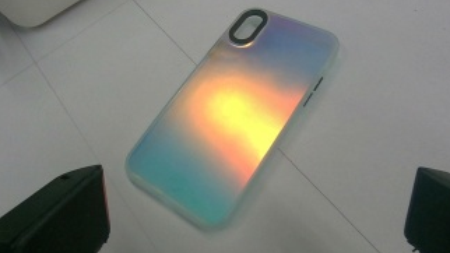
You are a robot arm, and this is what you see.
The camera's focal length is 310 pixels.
A ruler laid along the phone case at (232, 119) would read about 15 centimeters.
